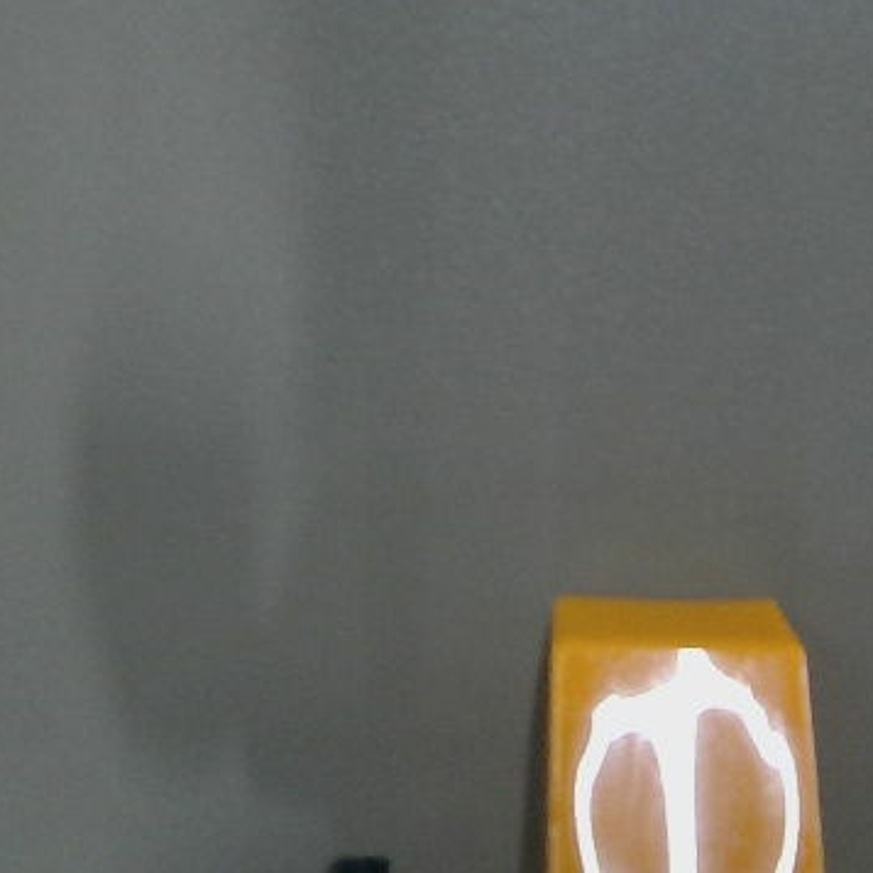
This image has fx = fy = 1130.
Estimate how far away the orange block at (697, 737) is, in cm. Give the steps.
Actual size ~ 3.1 cm
Edge pixels: (548, 737), (813, 737)
Size in pixels = 813 - 548 = 265 px
Depth = focal length * actual size / size in pixels = 1130 * 3.1 / 265 = 13.2 cm
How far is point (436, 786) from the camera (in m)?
0.156
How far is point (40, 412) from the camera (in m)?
0.154
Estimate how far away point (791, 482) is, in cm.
15.6
